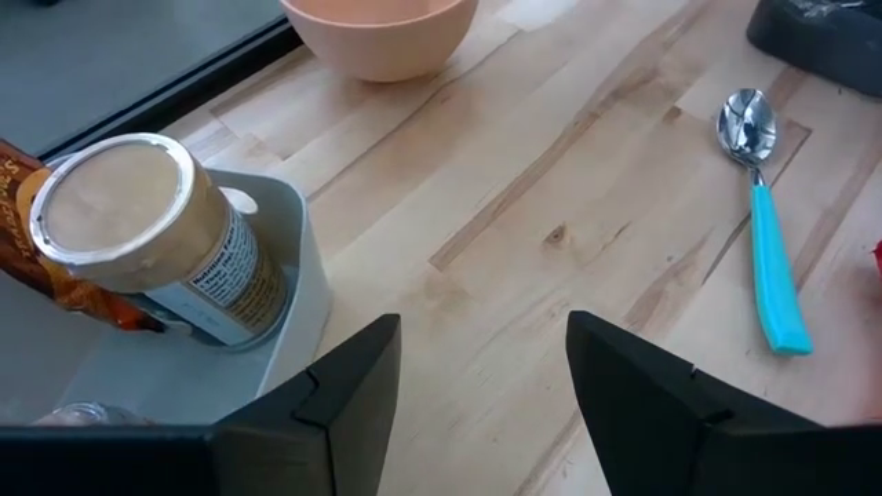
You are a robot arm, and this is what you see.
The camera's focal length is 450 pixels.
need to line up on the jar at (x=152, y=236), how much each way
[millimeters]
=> 109 mm left; 9 mm up
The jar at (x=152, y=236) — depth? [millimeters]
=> 150 mm
